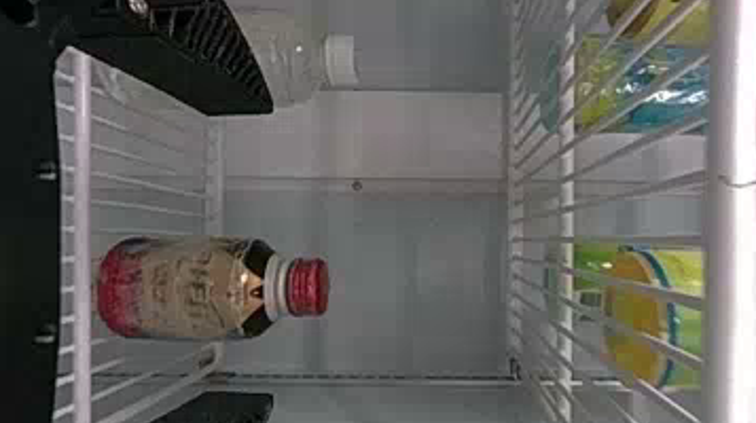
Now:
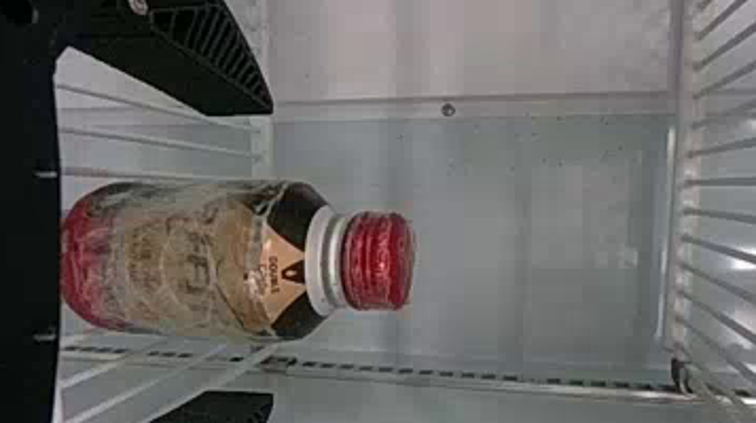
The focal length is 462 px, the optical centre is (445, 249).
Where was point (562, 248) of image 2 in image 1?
[437, 284]
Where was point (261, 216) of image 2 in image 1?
[238, 259]
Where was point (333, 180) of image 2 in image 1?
[274, 233]
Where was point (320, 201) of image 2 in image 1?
[271, 251]
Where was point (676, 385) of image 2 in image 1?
[512, 375]
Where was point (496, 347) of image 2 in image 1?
[392, 359]
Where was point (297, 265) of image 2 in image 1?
[259, 288]
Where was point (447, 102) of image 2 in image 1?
[357, 180]
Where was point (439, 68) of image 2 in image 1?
[350, 158]
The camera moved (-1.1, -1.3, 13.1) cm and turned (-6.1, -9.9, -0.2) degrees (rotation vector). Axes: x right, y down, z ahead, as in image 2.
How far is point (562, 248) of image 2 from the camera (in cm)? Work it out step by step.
Same point in image 1: (437, 284)
Lens distortion: small
With the camera's turn undone = (437, 284) rotated by (6.1, 9.9, 0.2) degrees = (517, 235)
Shift in x = 517 - 562 = -45 px
Pixels from centre = 517 - 445 = 72 px
Depth = (focal length × move right - pixels from centre × move ahead) / shift = (462 × (-1.1) - 72 × 13.1) / (-45) = (-508.2 - 943.2) / (-45) = -1451.4 / (-45) = 32.3 cm
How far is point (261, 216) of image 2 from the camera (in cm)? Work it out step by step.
Same point in image 1: (238, 259)
Lens distortion: small
With the camera's turn undone = (238, 259) rotated by (6.1, 9.9, 0.2) degrees = (327, 210)
Shift in x = 327 - 261 = 66 px
Pixels from centre = 327 - 445 = -118 px
Depth = (focal length × move right - pixels from centre × move ahead) / shift = (462 × (-1.1) - (-118) × 13.1) / 66 = (-508.2 - (-1545.8)) / 66 = 1037.6 / 66 = 15.7 cm
